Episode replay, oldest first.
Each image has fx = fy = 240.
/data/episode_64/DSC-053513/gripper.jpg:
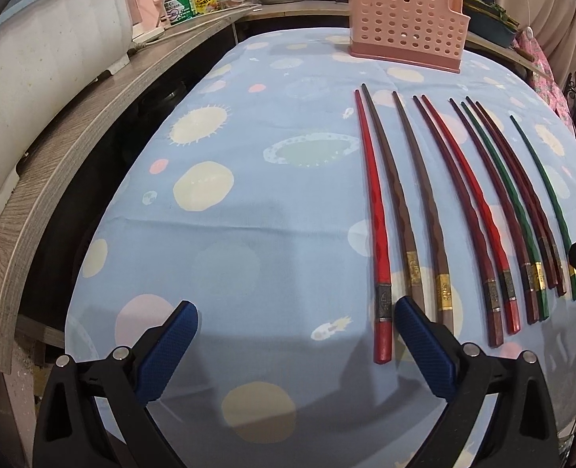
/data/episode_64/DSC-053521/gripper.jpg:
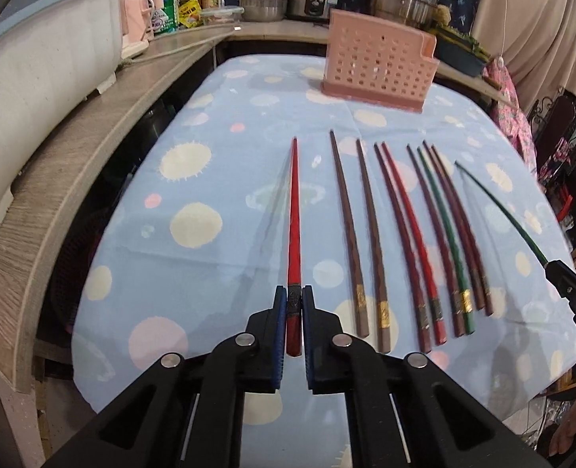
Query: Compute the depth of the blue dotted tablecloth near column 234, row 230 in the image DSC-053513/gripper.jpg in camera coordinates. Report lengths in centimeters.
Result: Depth: 14.4 cm.
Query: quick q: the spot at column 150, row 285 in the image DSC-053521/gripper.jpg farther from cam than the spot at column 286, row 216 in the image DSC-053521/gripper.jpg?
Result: no
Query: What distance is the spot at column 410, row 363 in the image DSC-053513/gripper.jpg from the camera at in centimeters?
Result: Close to 9.4 cm.
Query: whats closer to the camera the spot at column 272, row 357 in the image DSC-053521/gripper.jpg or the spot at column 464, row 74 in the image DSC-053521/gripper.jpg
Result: Should be the spot at column 272, row 357 in the image DSC-053521/gripper.jpg.
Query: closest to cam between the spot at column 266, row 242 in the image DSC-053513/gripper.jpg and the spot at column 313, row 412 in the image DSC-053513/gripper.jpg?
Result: That's the spot at column 313, row 412 in the image DSC-053513/gripper.jpg.
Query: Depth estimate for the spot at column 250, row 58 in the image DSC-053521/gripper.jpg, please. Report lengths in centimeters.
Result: Depth: 44.5 cm.
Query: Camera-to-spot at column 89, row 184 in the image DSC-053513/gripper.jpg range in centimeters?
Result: Somewhere near 39.2 cm.
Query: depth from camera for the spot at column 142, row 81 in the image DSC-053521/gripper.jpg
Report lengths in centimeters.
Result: The spot at column 142, row 81 in the image DSC-053521/gripper.jpg sits about 24.6 cm away.
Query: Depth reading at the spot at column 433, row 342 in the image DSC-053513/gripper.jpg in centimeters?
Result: That's 7.1 cm.
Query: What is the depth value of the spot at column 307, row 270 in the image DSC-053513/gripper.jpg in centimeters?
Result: It's roughly 12.7 cm from the lens.
